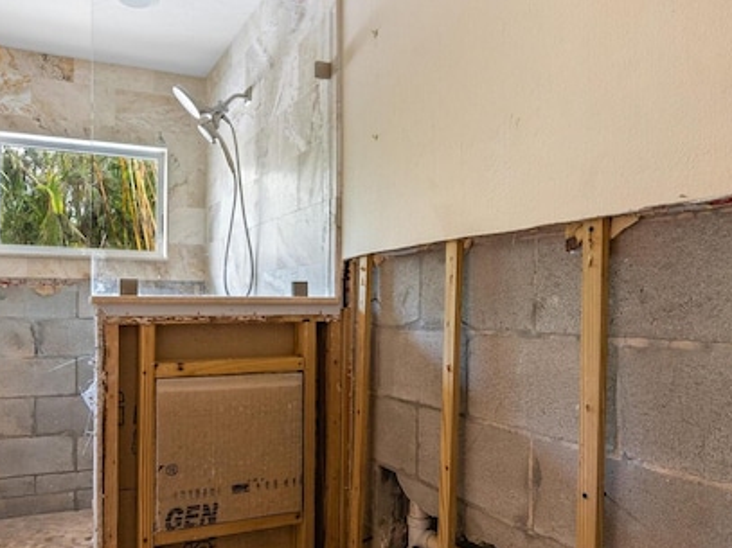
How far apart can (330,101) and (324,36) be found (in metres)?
0.25

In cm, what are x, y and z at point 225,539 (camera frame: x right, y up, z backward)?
(-48, -91, -181)

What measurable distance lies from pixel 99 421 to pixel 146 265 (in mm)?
712

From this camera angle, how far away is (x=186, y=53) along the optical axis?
285cm

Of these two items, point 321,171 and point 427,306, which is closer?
point 427,306

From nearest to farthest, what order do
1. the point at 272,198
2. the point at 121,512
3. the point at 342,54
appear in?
the point at 121,512 < the point at 342,54 < the point at 272,198

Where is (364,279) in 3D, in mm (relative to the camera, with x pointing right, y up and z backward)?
(-14, -23, -1903)

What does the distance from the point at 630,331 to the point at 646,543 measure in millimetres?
384

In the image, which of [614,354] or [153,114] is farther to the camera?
[153,114]

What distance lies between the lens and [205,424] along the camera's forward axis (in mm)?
1708

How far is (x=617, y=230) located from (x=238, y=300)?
3.76 feet

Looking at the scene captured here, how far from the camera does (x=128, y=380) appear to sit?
1653 millimetres

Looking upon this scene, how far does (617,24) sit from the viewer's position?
111cm

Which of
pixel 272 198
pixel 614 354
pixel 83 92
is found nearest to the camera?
pixel 614 354

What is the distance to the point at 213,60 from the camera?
2.84 metres

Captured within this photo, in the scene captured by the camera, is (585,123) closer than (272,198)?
Yes

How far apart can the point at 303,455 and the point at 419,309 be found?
0.68 metres

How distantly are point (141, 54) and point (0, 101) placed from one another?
2.79 feet

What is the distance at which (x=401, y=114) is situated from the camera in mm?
1718

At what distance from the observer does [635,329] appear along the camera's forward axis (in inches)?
43.5

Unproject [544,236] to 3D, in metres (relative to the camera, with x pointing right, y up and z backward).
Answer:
(0.38, 0.08, -1.30)

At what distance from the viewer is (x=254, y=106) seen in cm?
248

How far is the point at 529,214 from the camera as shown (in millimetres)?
1274
